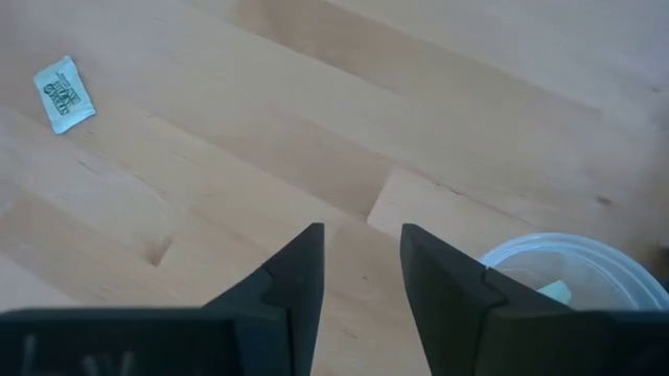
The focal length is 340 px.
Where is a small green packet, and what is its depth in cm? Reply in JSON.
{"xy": [66, 99], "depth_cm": 27.0}
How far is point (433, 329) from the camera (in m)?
0.085
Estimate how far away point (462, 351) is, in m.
0.070
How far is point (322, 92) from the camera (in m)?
0.253
